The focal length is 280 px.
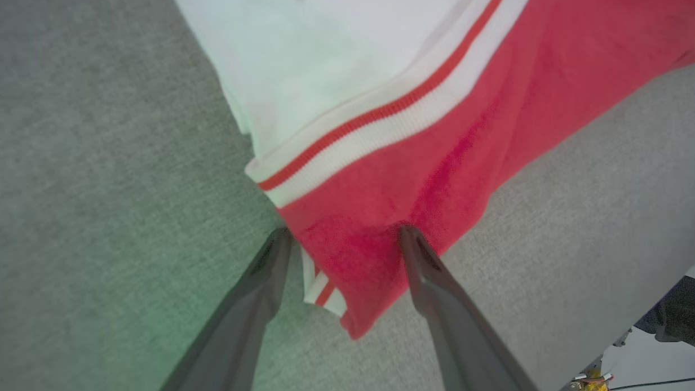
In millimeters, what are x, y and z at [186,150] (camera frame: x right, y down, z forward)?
(-60, -17, 103)

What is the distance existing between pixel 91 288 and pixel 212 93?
0.281ft

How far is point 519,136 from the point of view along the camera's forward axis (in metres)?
0.13

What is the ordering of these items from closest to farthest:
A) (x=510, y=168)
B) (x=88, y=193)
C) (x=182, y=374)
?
(x=182, y=374)
(x=88, y=193)
(x=510, y=168)

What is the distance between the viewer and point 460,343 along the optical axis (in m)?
0.06

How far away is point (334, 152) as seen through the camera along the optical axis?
0.11m

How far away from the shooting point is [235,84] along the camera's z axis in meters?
0.10

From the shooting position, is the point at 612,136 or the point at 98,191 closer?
the point at 98,191

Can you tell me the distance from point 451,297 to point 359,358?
77mm

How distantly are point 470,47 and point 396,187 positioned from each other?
0.220 feet

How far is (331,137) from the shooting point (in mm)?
106

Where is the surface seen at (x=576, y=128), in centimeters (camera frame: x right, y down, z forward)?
(11.5, -3.4, 13.4)

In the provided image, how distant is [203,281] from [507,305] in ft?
0.48

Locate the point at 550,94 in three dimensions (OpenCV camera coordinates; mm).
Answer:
(98, -49, 128)

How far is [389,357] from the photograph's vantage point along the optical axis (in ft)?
0.43

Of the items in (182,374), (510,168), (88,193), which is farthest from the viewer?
(510,168)

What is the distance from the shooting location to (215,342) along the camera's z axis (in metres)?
0.06

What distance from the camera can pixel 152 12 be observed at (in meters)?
0.10

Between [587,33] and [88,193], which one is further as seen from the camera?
[587,33]

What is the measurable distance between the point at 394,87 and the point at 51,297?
15.3 cm

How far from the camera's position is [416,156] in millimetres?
114

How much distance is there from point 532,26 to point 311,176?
122mm

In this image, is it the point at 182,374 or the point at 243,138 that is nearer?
the point at 182,374
